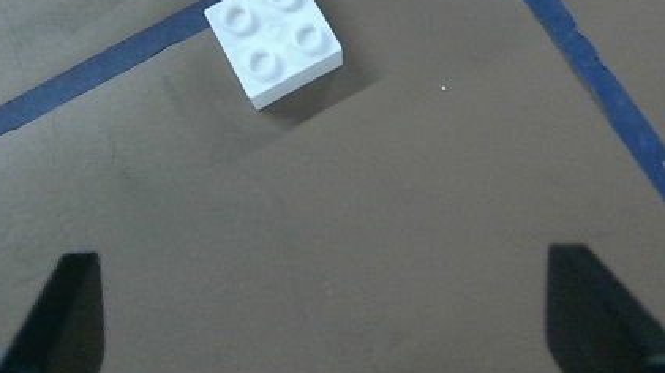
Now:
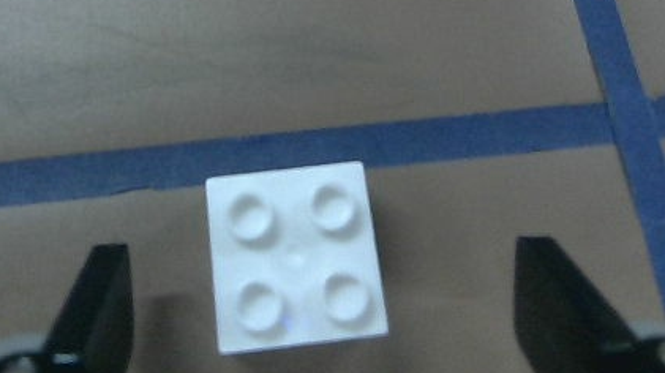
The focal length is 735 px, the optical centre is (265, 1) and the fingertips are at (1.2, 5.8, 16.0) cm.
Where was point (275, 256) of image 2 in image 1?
[261, 35]
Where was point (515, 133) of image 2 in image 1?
out of view
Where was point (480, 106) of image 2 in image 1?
out of view
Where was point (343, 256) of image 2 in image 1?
[300, 18]
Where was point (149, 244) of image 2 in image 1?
[187, 74]
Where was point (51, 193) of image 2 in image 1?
[115, 70]
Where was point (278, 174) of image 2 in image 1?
out of view
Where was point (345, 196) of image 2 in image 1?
out of view
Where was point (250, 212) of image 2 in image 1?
[237, 16]
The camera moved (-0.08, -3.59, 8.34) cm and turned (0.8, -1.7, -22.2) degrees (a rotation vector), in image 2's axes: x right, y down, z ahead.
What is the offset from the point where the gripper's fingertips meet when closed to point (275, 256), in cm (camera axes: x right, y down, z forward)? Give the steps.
Same point in image 1: (261, 35)
Lens distortion: small
With the camera's turn undone = (261, 35) rotated by (-0.8, 1.7, 22.2) degrees = (268, 45)
Disparity in y = 45 - 256 = -211 px
Pixels from centre = 45 - 1 = 44 px
Depth = (focal length * move down - pixels from centre * move ahead) / disparity = (735 * (-3.59) - 44 * 8.34) / (-211) = (-2638.65 - 366.96) / (-211) = -3005.61 / (-211) = 14.2 cm
Right of the camera = (x - centre x) * depth / focal length = (275 - 265) * 14.2 / 735 = 0.2 cm
Down from the camera = (y - centre y) * depth / focal length = (256 - 1) * 14.2 / 735 = 4.9 cm
From the fingertips = (right, down, depth) - fingertips = (0.2, 4.9, 14.2) - (1.2, 5.8, 16.0) = (-1.0, -0.9, -1.8) cm
Between the fingers? maybe
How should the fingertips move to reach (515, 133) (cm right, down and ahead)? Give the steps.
Same point in image 1: out of view, so can't triangulate
Estimated depth: about 17.0 cm
Right of the camera = (x - centre x) * depth / focal length = (515 - 265) * 17.0 / 735 = 5.8 cm
Down from the camera = (y - centre y) * depth / focal length = (133 - 1) * 17.0 / 735 = 3.1 cm
From the fingertips = (right, down, depth) - fingertips = (5.8, 3.1, 17.0) - (1.2, 5.8, 16.0) = (4.6, -2.7, 1.0) cm
Between the fingers? no
